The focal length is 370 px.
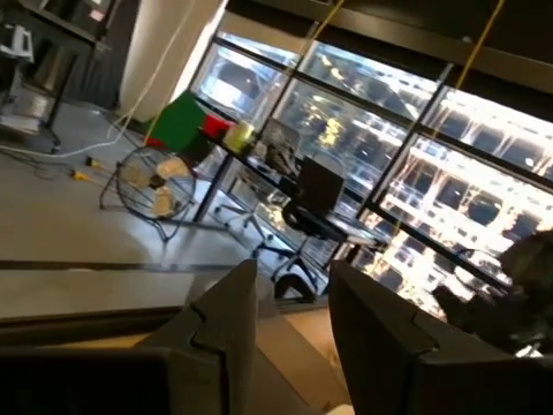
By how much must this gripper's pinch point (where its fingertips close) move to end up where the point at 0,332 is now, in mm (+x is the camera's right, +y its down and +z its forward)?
(-230, 82, 179)

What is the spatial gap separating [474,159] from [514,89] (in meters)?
0.640

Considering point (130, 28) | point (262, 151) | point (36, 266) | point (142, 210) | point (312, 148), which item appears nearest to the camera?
point (36, 266)

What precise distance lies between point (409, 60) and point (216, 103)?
238.6 centimetres

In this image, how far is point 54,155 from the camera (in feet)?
9.640

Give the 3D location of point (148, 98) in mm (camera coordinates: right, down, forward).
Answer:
(-1712, -1447, 4875)

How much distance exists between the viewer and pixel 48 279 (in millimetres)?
1674

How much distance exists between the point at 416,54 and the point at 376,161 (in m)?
1.071

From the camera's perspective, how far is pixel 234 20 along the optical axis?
15.743ft

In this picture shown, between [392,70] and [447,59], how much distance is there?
523 millimetres

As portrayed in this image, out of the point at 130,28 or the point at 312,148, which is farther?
the point at 130,28

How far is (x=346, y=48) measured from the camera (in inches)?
157.93

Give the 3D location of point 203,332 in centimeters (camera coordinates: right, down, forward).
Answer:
(-1.3, 2.1, 6.3)

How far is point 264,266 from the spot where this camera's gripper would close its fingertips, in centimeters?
315.6

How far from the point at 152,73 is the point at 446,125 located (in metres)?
3.579

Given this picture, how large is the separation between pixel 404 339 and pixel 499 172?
11.887 feet

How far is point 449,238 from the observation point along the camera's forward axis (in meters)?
3.304

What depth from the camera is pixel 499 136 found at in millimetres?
3207

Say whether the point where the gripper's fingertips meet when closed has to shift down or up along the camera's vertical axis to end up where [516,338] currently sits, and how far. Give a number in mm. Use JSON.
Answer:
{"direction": "down", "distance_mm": 139}

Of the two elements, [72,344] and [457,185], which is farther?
[457,185]

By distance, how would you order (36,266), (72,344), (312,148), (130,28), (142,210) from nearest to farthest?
(72,344) < (36,266) < (142,210) < (312,148) < (130,28)

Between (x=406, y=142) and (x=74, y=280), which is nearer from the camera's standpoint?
(x=74, y=280)

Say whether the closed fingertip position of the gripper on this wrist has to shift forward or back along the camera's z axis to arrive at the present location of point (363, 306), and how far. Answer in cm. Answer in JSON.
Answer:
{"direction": "back", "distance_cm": 3.1}

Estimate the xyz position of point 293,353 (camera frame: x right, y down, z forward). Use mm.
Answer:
(20, 177, 450)

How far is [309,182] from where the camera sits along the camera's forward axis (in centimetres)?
244.2

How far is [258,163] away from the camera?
264.3 centimetres

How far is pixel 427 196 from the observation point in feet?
11.270
